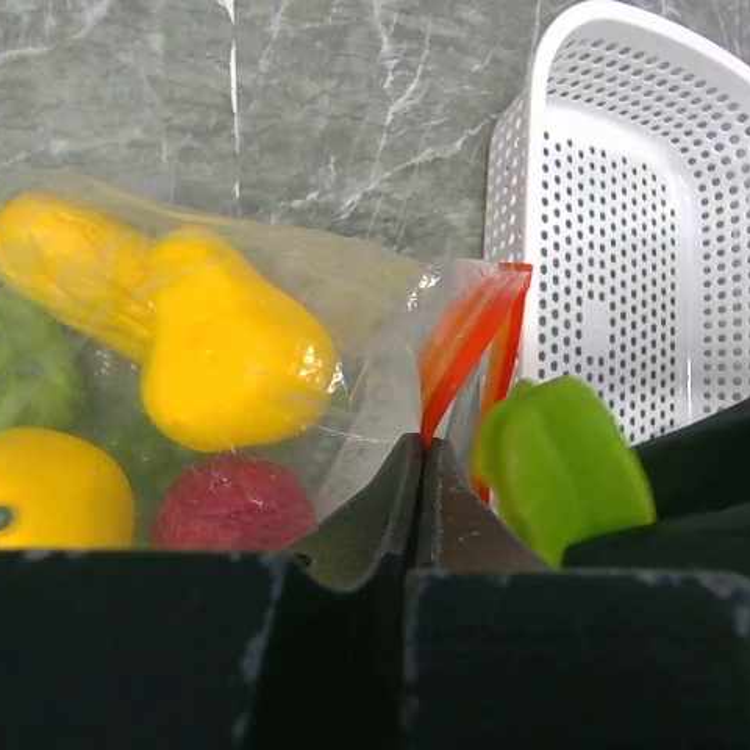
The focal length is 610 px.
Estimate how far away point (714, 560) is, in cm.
17.3
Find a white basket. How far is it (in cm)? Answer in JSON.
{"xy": [646, 186], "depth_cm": 47.3}
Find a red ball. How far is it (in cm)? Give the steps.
Pixel: (232, 500)
Edges: (164, 502), (308, 502)
Apparent size = 308 - 164 = 144 px
Real size: about 5.9 cm
Distance from the camera = focal length * real size / apparent size = 610 * 5.9 / 144 = 25.0 cm
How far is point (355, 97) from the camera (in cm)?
36.3
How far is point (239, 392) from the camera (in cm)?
24.5
